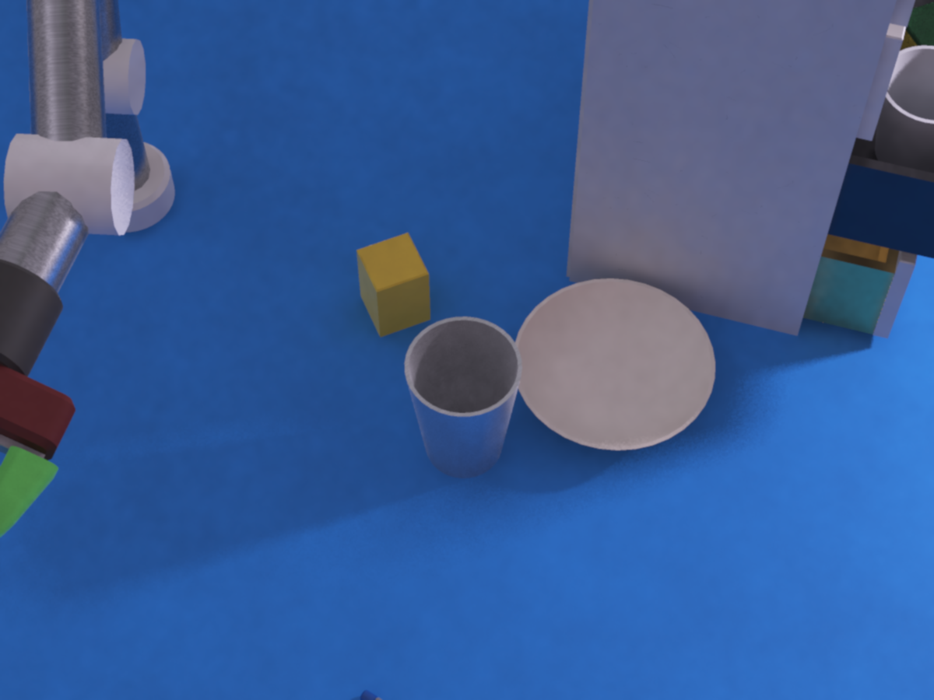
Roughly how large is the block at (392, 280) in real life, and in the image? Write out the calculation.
True size ≈ 7.5 cm
Edge pixels: (379, 241), (409, 326)
Apparent size = √((409 - 379)² + (326 - 241)²) = 90 px
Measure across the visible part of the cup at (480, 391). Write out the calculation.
True size ≈ 8.0 cm
Edge pixels: (414, 410), (519, 381)
Apparent size = √((519 - 414)² + (410 - 381)²) = 109 px
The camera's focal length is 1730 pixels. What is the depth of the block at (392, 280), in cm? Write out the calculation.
Distance = focal length · true size / apparent size = 1730 · 7.5 / 90 = 144.2 cm
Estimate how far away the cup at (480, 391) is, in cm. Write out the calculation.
Distance = focal length · true size / apparent size = 1730 · 8.0 / 109 = 127.0 cm
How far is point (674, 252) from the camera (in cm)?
133.8
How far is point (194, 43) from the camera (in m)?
1.549
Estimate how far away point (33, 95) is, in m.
1.031
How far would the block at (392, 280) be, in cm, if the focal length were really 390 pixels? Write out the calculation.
Distance = focal length · true size / apparent size = 390 · 7.5 / 90 = 32.5 cm
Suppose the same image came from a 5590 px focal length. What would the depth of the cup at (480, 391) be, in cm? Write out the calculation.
Distance = focal length · true size / apparent size = 5590 · 8.0 / 109 = 410.3 cm
